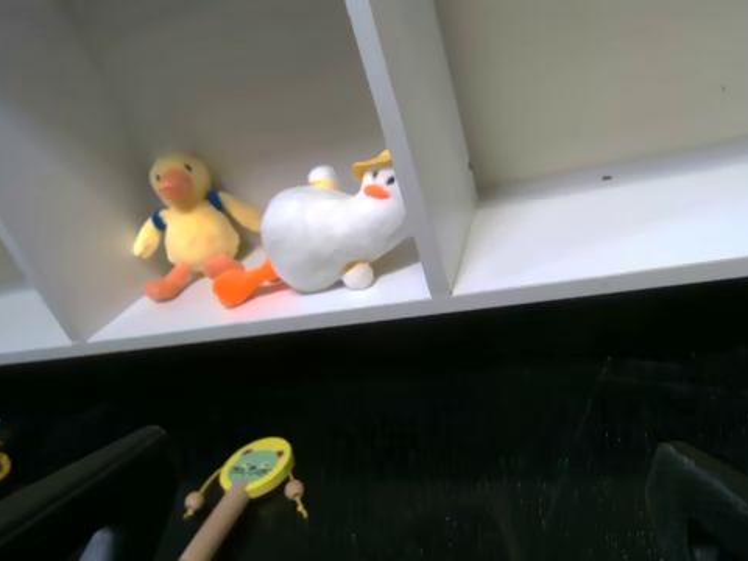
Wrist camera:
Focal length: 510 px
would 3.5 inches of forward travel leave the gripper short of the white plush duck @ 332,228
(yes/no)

Yes.

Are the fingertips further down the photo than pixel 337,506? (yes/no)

No.

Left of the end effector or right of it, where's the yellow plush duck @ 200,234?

left

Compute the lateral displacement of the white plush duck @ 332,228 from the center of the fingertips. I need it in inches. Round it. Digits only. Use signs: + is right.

-3

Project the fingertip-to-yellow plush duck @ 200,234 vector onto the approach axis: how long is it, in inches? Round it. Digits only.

11

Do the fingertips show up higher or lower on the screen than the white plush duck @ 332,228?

Lower.

